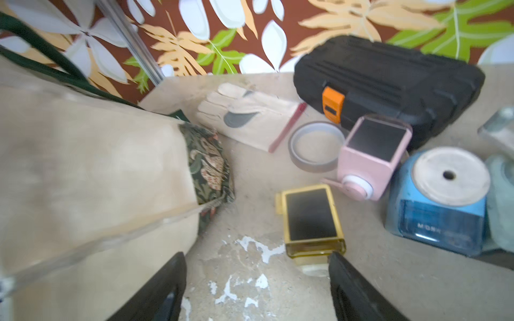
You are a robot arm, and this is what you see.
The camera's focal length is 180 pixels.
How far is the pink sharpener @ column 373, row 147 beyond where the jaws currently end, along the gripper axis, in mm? 110 millimetres
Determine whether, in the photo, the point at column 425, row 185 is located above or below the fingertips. above
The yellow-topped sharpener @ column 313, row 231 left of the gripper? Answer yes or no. no
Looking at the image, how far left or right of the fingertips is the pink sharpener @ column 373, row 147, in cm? right 12.0 centimetres
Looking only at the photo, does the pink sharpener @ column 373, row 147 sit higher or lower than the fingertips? higher
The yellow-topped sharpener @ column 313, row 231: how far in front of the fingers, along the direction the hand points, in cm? 4.8 centimetres
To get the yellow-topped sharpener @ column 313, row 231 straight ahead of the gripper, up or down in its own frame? down
